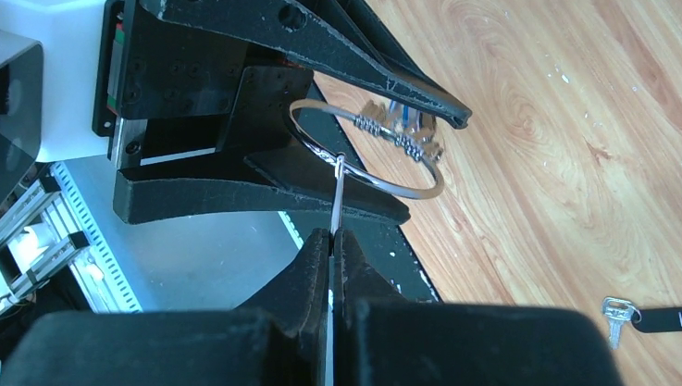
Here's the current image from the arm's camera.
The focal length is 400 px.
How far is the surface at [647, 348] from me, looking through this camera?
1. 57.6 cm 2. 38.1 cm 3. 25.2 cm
2.
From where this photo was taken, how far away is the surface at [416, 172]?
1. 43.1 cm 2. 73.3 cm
1.
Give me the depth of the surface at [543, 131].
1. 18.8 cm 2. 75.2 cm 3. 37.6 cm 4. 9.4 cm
3.
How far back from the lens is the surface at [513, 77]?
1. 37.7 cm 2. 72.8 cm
1.
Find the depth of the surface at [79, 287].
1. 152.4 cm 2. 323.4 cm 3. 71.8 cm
3.
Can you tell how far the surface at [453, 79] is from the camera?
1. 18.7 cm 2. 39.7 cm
2.
